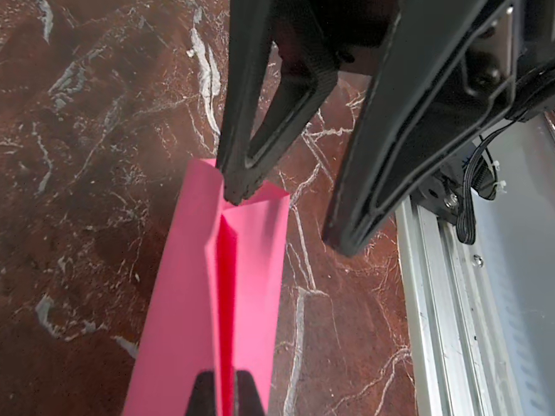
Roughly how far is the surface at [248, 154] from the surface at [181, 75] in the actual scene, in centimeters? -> 15.0 cm
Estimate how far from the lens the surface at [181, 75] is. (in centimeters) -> 27.4 cm
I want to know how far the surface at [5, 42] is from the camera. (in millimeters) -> 202 mm
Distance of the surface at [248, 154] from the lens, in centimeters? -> 15.2 cm
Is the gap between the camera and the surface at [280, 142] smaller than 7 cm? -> no
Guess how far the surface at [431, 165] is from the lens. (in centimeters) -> 14.0 cm
